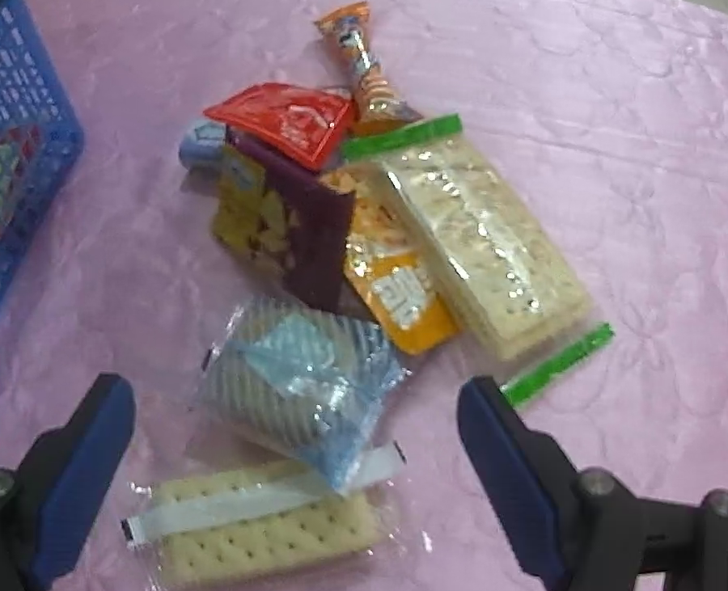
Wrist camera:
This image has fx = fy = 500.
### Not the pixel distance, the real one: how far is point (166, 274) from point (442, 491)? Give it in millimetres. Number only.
153

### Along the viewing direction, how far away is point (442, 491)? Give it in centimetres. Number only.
17.6

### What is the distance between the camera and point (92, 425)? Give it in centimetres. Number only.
8.5

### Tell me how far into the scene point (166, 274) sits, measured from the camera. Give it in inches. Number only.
8.5

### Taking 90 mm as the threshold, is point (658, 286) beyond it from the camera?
yes

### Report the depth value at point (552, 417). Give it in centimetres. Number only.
18.5

